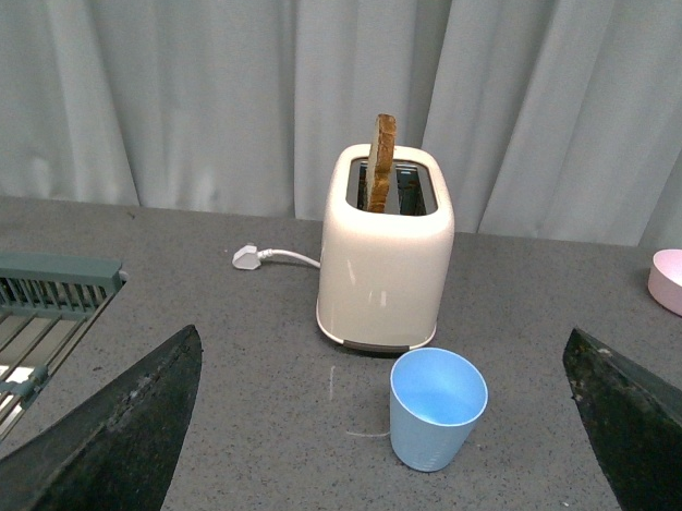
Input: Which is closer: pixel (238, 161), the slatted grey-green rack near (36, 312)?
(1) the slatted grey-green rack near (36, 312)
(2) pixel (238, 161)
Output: 1
